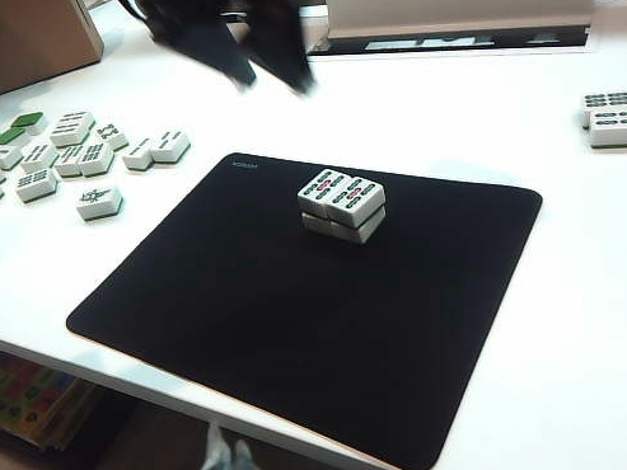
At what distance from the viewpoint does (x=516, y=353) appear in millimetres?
414

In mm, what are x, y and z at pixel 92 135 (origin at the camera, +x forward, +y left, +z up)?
(837, 325, 147)

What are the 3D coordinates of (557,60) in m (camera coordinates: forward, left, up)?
(0.695, -0.285, 0.204)

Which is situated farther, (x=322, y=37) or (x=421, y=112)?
(x=322, y=37)

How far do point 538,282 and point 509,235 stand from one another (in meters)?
0.055

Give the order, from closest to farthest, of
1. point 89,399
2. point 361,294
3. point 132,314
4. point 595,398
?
point 595,398
point 361,294
point 132,314
point 89,399

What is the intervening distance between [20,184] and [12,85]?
1.398ft

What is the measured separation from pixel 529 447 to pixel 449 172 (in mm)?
294

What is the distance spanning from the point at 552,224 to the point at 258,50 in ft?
0.934

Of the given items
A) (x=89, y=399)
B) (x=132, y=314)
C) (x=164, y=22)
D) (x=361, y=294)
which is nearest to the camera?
(x=164, y=22)

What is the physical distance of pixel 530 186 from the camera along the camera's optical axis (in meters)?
0.542

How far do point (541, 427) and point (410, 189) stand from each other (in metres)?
0.265

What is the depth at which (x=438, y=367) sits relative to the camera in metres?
0.417

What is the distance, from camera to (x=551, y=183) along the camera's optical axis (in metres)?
0.538

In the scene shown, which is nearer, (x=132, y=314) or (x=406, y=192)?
(x=132, y=314)

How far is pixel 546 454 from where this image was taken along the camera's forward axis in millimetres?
359

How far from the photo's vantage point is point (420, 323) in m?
0.449

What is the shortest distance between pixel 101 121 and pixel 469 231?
0.606 metres

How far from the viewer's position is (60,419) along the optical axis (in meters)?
1.260

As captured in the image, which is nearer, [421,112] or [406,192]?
[406,192]

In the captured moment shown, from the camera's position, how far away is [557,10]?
2.531ft

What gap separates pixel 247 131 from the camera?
740 mm

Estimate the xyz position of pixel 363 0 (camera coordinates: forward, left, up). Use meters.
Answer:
(0.872, -0.074, 0.350)
